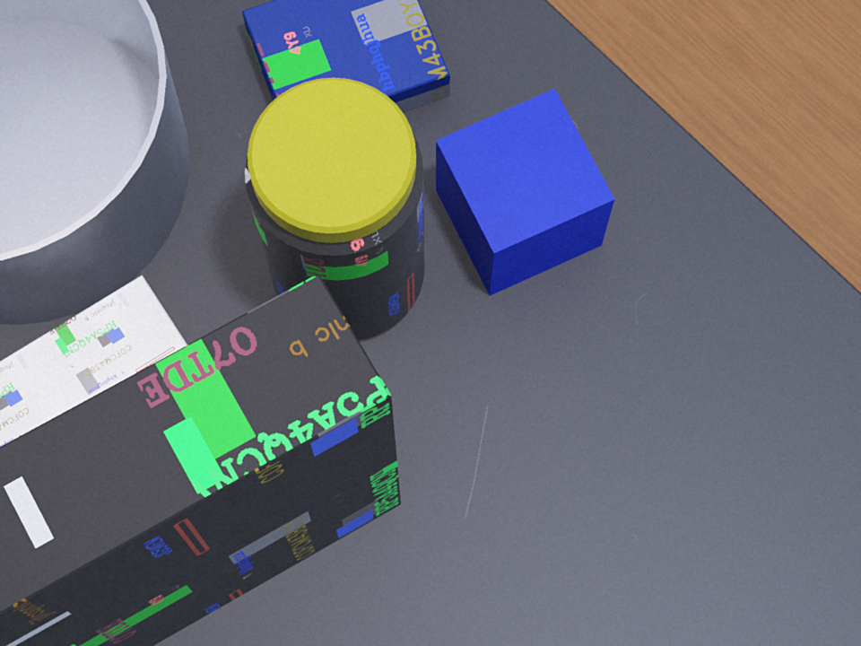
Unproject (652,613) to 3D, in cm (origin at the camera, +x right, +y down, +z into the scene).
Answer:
(10.2, 13.3, 76.8)

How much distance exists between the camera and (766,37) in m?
1.713

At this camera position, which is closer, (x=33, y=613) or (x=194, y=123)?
(x=33, y=613)

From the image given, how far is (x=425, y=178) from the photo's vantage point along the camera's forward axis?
833 millimetres

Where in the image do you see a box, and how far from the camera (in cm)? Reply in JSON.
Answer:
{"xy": [349, 47], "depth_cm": 82.6}

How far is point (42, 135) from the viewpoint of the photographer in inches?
32.90

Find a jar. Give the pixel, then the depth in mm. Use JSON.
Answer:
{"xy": [341, 198], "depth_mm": 672}

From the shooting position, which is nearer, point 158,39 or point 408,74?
point 158,39

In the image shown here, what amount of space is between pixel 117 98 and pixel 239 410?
30.0cm

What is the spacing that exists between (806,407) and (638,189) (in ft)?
0.443

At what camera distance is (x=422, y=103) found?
0.842 metres

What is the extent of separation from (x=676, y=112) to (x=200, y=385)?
1164mm

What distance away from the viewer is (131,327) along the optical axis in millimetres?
732

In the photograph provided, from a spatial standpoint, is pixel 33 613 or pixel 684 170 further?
pixel 684 170

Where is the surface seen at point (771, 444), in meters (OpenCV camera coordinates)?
(0.161, 0.057, 0.792)

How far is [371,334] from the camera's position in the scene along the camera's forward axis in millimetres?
797

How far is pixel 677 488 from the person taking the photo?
786 mm

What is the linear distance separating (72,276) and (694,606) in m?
0.323

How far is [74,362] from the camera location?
727mm
